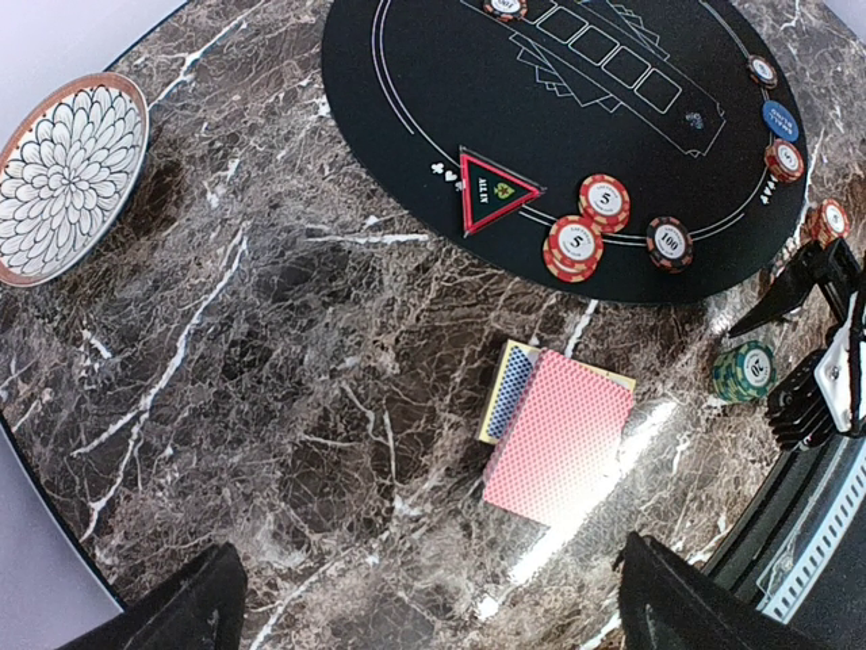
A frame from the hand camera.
How distant is the red-rimmed triangle marker from the gripper fingertips?
A) 15.3 cm
B) 49.2 cm
C) 8.5 cm
D) 27.4 cm
Answer: D)
